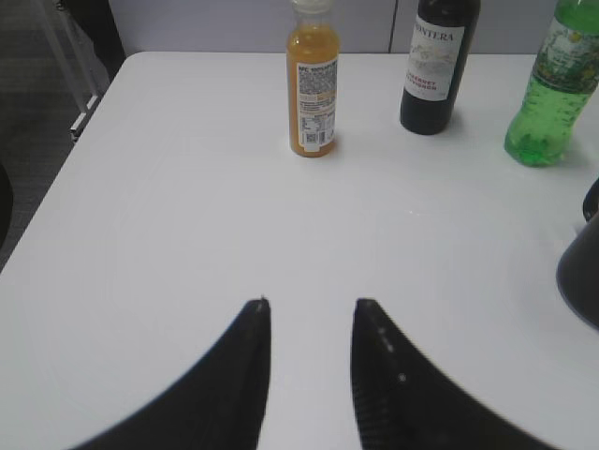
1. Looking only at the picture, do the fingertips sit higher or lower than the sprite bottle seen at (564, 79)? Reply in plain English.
The fingertips are lower in the picture.
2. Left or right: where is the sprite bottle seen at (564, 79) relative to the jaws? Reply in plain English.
For alignment with the sprite bottle seen at (564, 79), the direction of travel is right.
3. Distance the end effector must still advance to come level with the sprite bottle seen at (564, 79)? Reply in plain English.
Counting only the direction the gripper points, the sprite bottle seen at (564, 79) is ahead of the jaw tips by 32.2 cm.
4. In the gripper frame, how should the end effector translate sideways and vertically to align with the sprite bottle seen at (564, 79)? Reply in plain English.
The alignment correction needed for the sprite bottle seen at (564, 79) in the end effector's frame is 22.7 cm right and 3.9 cm up.
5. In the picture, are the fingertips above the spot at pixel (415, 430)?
Yes.
